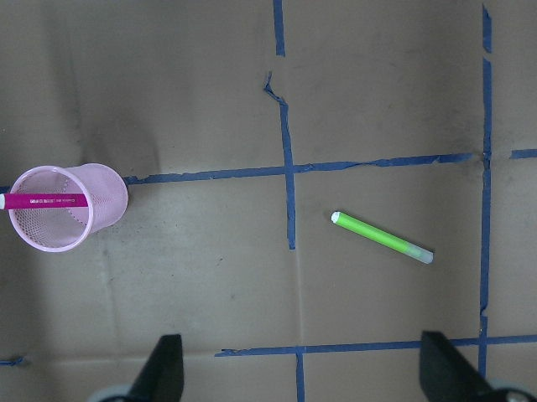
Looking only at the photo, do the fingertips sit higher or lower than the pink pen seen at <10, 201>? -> lower
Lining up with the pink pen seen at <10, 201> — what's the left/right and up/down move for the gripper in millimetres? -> 271 left, then 37 up
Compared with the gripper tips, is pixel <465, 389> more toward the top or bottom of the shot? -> bottom
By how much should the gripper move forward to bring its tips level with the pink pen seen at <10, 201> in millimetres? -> 229
